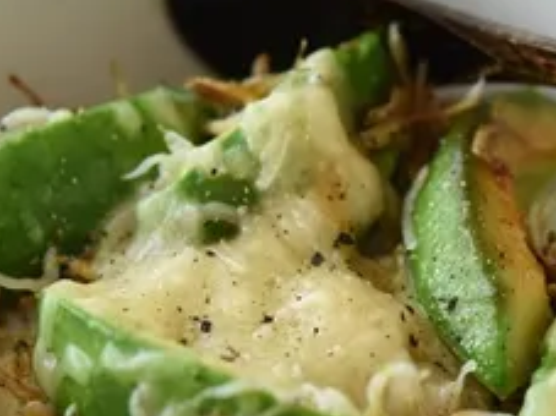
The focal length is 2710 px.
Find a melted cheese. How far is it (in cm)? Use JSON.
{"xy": [280, 275], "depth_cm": 35.5}
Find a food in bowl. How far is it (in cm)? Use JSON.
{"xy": [300, 329], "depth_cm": 34.5}
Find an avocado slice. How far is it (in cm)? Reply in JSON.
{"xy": [177, 407], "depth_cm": 32.7}
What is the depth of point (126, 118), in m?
0.372
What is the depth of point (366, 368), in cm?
34.2
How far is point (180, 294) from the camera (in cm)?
34.8
